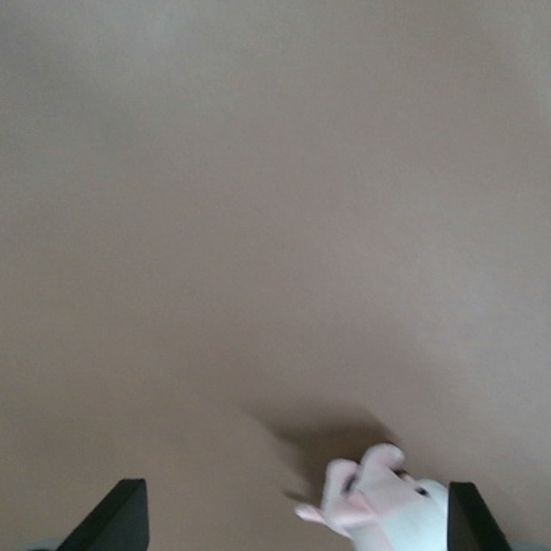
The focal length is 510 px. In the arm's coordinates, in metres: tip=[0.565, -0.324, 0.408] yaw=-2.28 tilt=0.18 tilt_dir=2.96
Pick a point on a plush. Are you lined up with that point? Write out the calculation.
Plush: at (392, 513)
Going straight down, the gripper lands at: (285, 290)
Gap right in the picture ~ 0.097 m
Gap up in the picture ~ -0.212 m
Picture right, in the arm's axes = (cos(yaw), sin(yaw)) = (cos(-2.28), sin(-2.28)) = (-0.651, -0.759)
Picture up, in the arm's axes = (-sin(yaw), cos(yaw)) = (0.759, -0.651)
Move = gap right * picture right + gap up * picture up = 0.097 * (-0.651, -0.759) + (-0.212) * (0.759, -0.651) = (-0.224, 0.064) m
Goal = tip + move = (0.565, -0.324) + (-0.224, 0.064) = (0.341, -0.260) m
Distance to move = sqrt((-0.224)**2 + 0.064**2) = 0.233 m
Lined up (within 0.02 m)? 0.233 >= 0.02, so no
